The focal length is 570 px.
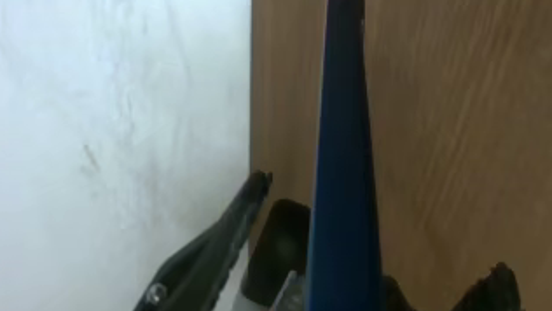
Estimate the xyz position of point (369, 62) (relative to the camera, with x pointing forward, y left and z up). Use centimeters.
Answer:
(43.8, -7.4, 7.4)

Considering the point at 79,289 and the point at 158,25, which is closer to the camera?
the point at 158,25

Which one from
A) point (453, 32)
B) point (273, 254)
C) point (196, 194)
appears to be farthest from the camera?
point (196, 194)

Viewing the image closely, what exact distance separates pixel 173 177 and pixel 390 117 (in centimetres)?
24.8

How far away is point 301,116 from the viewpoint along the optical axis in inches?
21.53

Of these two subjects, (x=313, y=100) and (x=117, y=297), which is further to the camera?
(x=117, y=297)

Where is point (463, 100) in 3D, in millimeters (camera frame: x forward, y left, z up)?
(382, -131, 38)

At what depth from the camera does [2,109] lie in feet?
1.401

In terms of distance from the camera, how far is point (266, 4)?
508mm

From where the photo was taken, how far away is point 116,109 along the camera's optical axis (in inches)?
19.45

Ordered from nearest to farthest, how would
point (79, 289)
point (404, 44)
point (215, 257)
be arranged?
1. point (215, 257)
2. point (404, 44)
3. point (79, 289)

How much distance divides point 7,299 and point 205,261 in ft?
1.462

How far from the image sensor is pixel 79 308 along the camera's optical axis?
61.7 cm

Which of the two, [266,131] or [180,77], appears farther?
[266,131]

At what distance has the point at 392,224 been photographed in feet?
1.685

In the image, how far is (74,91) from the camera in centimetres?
45.7

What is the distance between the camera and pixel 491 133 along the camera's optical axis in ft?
1.234

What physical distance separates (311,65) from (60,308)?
0.341 metres

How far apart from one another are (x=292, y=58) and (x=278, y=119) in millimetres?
85

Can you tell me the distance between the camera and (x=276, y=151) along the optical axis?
0.612 metres

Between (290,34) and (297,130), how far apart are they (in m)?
0.104

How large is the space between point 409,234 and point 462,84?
6.78 inches

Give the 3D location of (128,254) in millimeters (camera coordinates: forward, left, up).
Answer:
(619, 148, -99)
